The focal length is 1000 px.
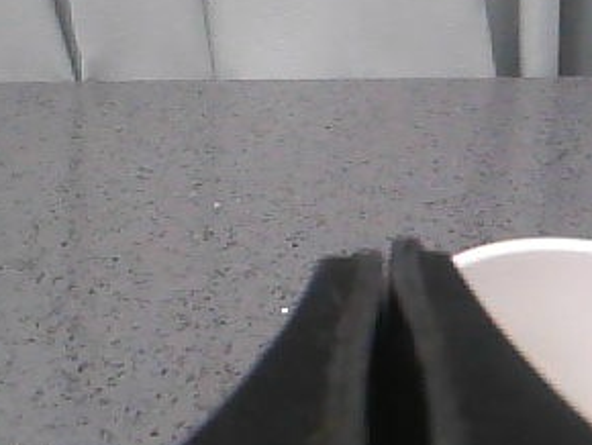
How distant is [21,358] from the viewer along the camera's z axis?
0.41m

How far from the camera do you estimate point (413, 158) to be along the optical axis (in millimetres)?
550

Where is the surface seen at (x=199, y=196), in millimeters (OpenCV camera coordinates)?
(-49, -13, 519)

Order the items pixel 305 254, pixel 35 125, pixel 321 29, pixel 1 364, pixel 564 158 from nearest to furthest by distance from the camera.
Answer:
1. pixel 1 364
2. pixel 305 254
3. pixel 564 158
4. pixel 35 125
5. pixel 321 29

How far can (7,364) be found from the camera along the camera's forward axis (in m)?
0.40

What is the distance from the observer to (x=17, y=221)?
0.51 metres

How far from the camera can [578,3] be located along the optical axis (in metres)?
0.66

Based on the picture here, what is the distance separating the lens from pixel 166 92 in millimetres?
648

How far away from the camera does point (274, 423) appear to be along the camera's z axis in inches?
3.24

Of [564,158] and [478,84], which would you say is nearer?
[564,158]

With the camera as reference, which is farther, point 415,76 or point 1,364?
point 415,76

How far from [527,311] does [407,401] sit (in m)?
0.21

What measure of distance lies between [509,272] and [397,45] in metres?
0.38

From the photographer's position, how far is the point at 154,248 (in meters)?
0.47

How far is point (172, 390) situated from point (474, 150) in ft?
0.81

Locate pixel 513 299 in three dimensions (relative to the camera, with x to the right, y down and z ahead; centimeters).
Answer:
(6.4, 2.3, 29.7)

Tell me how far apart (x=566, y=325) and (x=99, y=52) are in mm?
438

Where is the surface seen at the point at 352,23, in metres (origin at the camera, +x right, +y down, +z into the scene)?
(0.036, -0.130, 0.649)

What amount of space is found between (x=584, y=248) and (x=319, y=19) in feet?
1.28

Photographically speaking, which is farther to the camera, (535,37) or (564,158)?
(535,37)

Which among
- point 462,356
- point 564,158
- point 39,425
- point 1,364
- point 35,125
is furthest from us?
point 35,125

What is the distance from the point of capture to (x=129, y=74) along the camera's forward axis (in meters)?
0.67

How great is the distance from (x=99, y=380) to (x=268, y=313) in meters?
0.07
